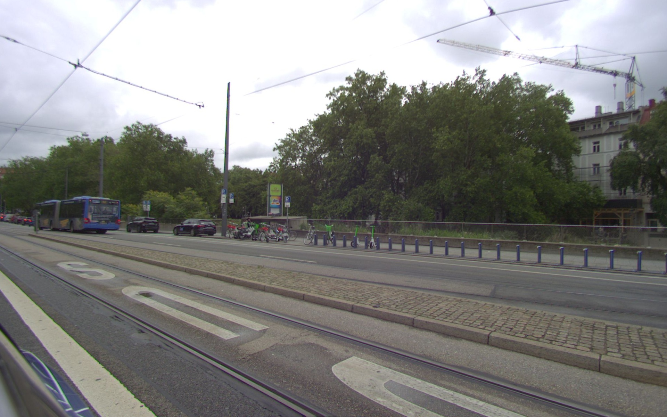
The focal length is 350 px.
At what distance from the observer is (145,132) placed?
64423mm

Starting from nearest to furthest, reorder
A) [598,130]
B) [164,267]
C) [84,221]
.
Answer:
[164,267]
[84,221]
[598,130]

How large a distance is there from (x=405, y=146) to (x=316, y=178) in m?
28.2

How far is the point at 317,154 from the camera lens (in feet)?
189

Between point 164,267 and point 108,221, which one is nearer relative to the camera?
point 164,267

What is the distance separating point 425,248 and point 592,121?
54422 mm

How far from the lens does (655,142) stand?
35.8 meters

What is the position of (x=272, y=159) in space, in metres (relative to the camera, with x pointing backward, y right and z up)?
(-63.93, -10.22, 8.61)

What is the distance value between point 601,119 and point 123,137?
80.6m

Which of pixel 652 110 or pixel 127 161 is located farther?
pixel 127 161

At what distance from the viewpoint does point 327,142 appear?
51.6 meters

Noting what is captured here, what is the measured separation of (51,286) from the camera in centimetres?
679

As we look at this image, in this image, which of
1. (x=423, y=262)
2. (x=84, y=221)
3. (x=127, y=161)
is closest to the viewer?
(x=423, y=262)

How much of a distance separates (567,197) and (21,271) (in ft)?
164

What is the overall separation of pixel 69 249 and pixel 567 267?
19277 millimetres

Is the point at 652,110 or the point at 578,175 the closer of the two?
the point at 652,110

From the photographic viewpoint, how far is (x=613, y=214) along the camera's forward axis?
5193 cm

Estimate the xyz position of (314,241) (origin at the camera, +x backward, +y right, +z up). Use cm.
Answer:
(-2181, -89, -208)

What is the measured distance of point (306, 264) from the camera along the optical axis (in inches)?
418

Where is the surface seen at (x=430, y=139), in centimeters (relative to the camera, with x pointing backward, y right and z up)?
(-4525, 1341, 860)

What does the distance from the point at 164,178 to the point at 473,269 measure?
208 feet

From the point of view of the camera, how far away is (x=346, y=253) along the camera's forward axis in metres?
15.8

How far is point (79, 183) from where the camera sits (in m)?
74.6
